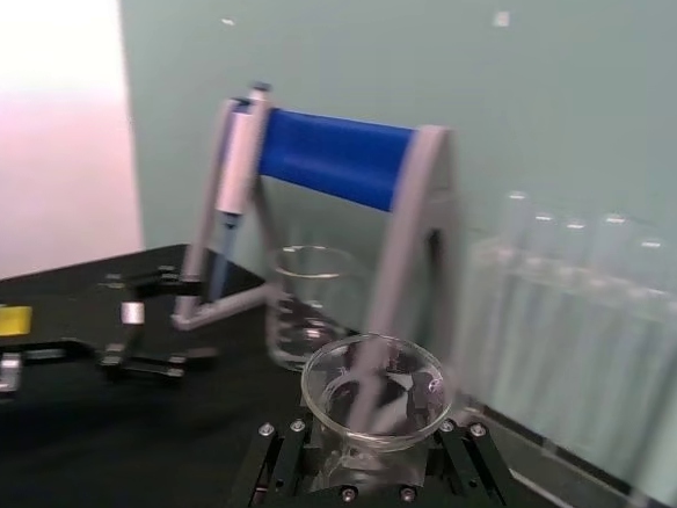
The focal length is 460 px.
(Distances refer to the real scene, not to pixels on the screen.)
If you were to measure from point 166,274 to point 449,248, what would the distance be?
24.2 cm

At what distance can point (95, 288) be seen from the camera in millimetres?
349

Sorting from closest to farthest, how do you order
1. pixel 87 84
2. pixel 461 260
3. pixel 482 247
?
pixel 482 247, pixel 461 260, pixel 87 84

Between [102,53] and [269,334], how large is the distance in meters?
0.725

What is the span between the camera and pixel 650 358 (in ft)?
1.141

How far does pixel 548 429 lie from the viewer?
41.9 centimetres

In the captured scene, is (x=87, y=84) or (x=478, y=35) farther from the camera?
(x=87, y=84)

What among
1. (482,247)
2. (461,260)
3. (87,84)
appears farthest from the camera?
(87,84)

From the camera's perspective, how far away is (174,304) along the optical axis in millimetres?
625

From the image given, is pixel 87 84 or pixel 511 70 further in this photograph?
pixel 87 84

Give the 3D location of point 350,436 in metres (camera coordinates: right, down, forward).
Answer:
(0.004, 0.052, 0.131)

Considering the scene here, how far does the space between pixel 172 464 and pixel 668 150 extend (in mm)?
443

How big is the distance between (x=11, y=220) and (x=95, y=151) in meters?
0.206

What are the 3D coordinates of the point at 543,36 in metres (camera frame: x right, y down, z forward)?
(0.163, -0.173, 0.354)

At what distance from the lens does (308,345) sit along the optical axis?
503 millimetres

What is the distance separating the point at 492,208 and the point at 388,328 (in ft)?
0.504

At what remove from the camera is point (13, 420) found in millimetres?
410

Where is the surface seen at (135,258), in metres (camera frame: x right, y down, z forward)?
(-0.337, 0.007, 0.760)

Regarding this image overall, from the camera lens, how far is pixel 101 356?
1.019 feet

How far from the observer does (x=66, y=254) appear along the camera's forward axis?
96.8 centimetres

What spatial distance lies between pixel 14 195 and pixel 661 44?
1016 mm

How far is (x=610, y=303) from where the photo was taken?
302 mm

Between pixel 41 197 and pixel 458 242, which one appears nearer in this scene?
pixel 458 242
